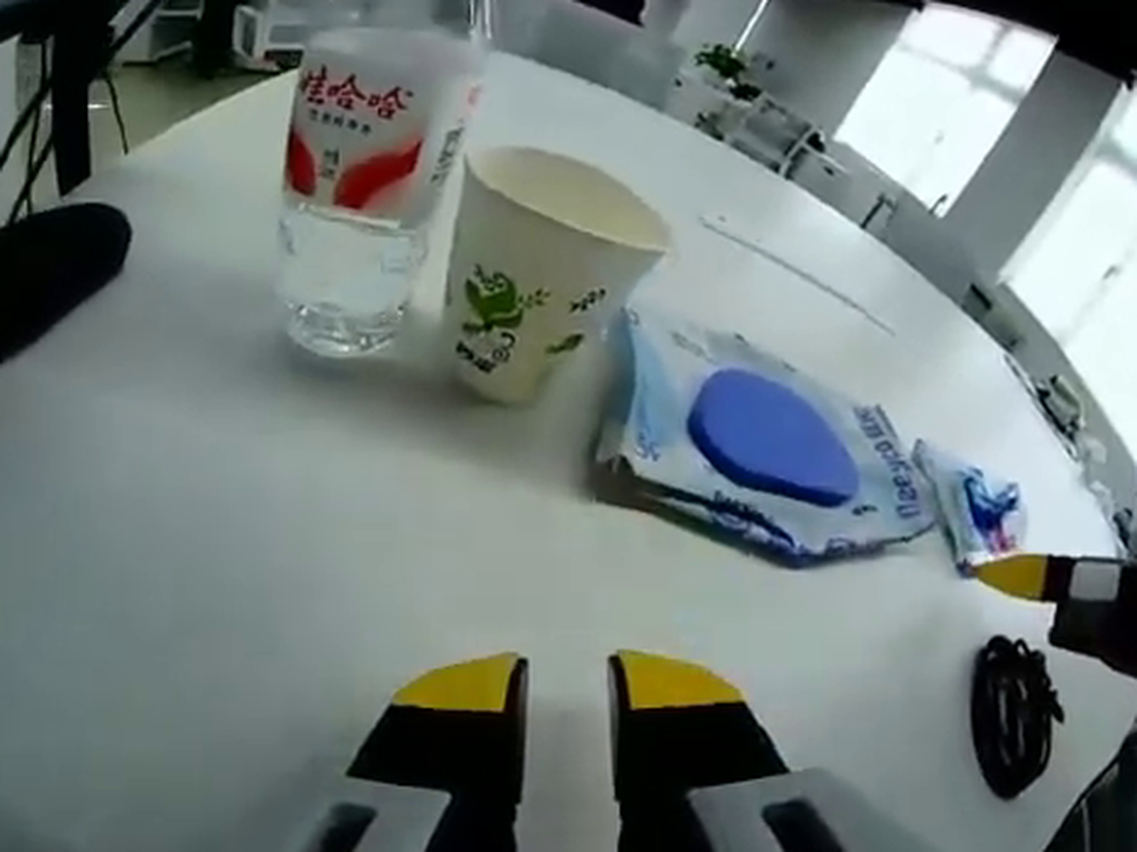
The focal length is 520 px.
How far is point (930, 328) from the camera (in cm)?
67.7
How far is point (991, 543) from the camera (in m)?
0.307
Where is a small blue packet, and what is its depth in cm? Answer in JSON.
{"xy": [655, 469], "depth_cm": 18.8}
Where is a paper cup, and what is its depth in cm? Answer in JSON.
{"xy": [557, 240], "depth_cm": 13.9}
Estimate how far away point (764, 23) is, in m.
4.115
